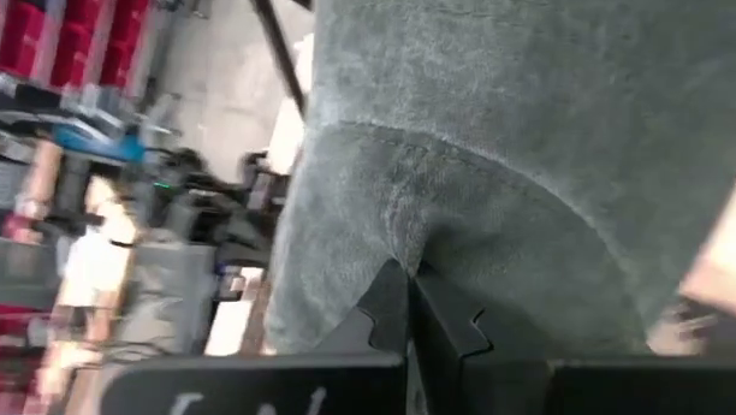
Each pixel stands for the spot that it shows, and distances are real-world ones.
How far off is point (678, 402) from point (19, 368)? around 297 centimetres
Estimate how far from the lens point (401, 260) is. around 10 centimetres
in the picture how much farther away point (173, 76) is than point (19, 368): around 191 centimetres
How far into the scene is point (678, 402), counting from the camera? around 3 centimetres
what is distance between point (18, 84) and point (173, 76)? around 123 centimetres
